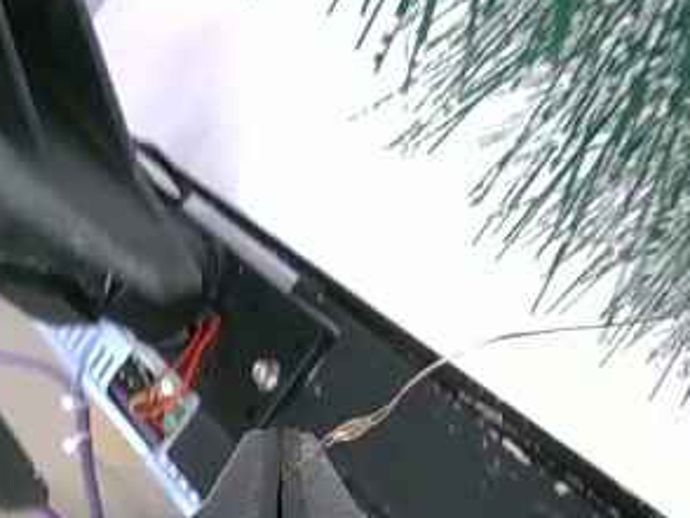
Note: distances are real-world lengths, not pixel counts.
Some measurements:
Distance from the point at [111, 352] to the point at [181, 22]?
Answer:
about 0.229 metres
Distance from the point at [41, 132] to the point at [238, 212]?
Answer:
about 0.333 metres
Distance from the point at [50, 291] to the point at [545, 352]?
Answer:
about 0.216 metres
